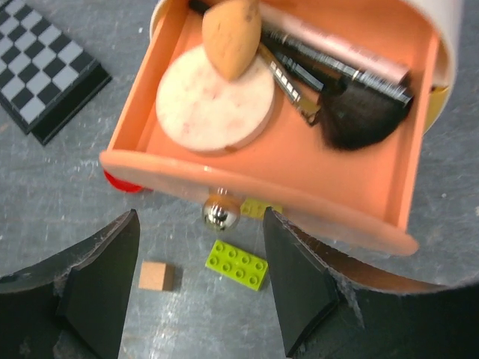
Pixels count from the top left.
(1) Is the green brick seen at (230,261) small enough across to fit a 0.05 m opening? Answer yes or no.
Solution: yes
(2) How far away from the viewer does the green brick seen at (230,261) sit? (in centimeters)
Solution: about 35.5 cm
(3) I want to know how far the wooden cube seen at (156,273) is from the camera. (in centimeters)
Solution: about 36.1 cm
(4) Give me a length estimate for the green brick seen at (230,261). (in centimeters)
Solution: about 6.4 cm
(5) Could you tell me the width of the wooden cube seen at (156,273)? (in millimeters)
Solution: about 37 mm
